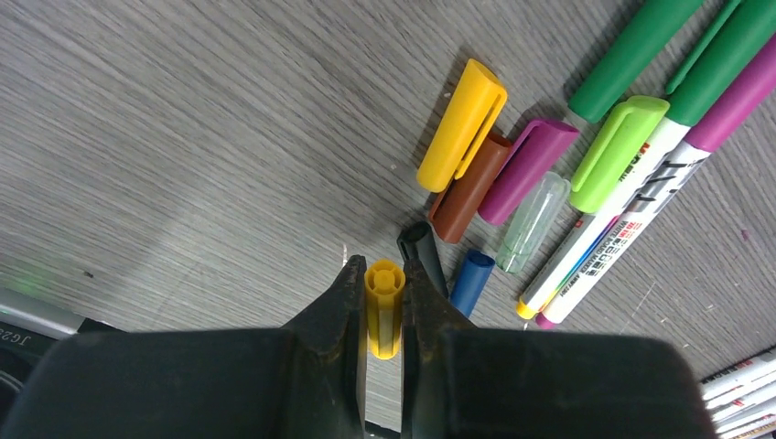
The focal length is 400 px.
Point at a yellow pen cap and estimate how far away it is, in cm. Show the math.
Position in the image: (478, 100)
Endpoints: (434, 192), (491, 72)
Size in the image = √((491 - 434)² + (192 - 72)²) = 133 px
Actual size ≈ 4.1 cm
Distance from the camera = focal length · actual size / size in the image = 400 · 4.1 / 133 = 12.3 cm
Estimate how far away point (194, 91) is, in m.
0.12
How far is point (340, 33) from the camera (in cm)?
11.0
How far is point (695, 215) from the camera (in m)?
0.16
